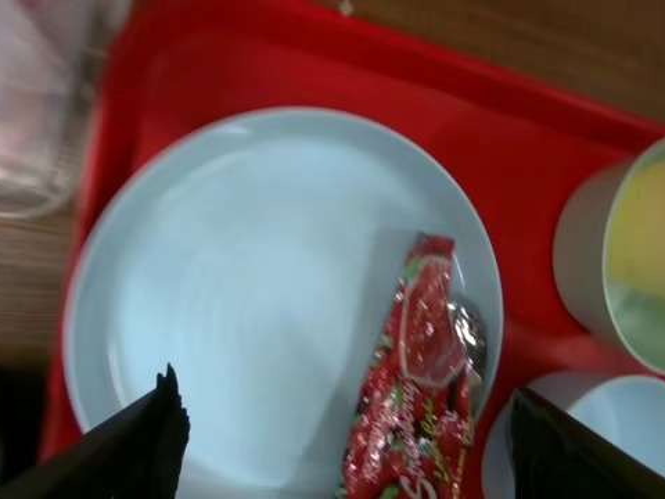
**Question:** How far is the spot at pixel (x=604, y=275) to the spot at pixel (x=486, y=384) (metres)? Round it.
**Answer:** 0.07

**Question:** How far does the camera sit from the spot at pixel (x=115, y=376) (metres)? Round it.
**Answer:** 0.18

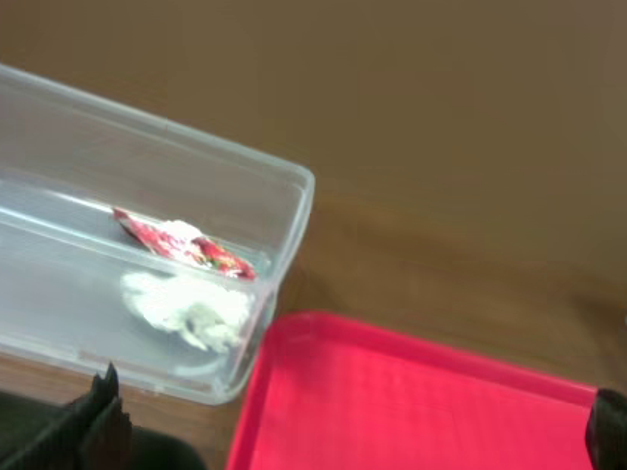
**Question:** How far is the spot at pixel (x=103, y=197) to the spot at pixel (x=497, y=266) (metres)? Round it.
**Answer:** 0.46

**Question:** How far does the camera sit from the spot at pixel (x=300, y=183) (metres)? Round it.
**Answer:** 0.41

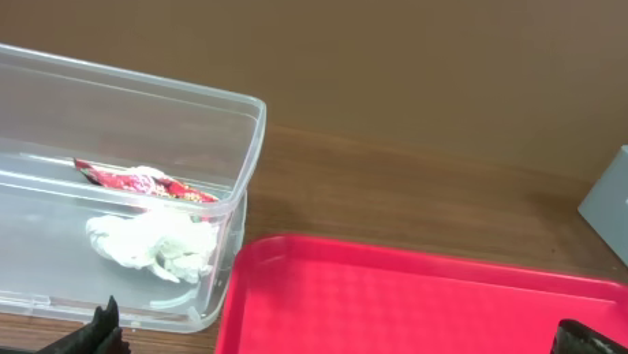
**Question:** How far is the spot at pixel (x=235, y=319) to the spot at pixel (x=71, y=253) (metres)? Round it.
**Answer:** 0.11

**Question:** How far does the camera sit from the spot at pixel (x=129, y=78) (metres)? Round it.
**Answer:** 0.38

